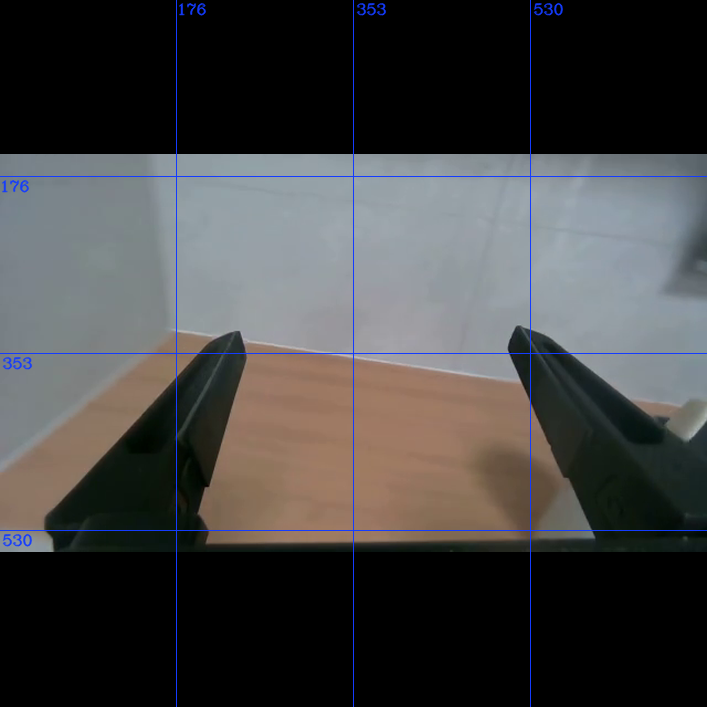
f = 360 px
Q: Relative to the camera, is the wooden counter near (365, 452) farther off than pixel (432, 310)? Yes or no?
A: no
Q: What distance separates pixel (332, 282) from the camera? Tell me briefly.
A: Around 88.9 centimeters.
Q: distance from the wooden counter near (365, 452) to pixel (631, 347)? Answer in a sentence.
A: The distance is about 78.2 centimeters.
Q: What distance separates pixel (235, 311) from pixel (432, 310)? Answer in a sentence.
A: They're about 51.7 centimeters apart.
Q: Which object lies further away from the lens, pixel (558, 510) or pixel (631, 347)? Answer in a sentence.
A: Pixel (631, 347) sits farther back.
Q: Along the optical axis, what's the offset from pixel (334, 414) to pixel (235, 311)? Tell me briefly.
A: by 21.0 centimeters
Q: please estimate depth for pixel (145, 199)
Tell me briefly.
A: Approximately 79.6 centimeters.
